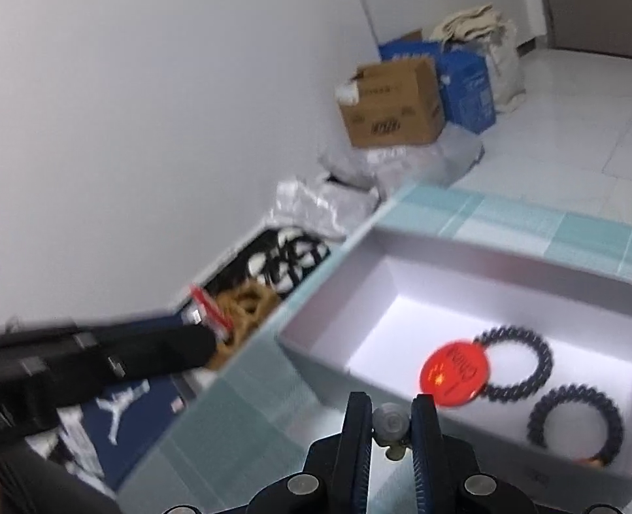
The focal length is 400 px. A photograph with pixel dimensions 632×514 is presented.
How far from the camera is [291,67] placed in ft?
3.59

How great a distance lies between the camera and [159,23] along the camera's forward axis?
0.82 m

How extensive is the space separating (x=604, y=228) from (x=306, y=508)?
0.30 meters

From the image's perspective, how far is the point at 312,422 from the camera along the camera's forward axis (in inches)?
9.01

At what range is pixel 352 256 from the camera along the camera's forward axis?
0.785 ft

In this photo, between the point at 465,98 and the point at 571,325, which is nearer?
the point at 571,325

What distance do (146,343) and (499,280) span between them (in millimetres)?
179

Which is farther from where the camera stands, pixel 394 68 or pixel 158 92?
pixel 394 68

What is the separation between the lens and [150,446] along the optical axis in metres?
0.67

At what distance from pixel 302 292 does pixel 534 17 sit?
98.35 inches

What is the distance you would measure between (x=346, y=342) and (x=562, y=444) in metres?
0.14

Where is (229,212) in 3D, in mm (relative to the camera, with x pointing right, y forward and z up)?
(-244, 1115, 127)

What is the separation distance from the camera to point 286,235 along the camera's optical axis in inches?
44.37

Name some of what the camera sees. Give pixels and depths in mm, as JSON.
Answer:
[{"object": "red badge", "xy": [453, 374], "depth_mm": 205}, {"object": "small earring", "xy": [392, 426], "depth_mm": 111}]

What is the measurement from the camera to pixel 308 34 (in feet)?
3.57

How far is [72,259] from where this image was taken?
0.86m

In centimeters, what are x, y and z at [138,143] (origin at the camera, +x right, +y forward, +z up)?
(-44.6, 90.1, 28.3)

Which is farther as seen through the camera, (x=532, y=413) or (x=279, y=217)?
(x=279, y=217)
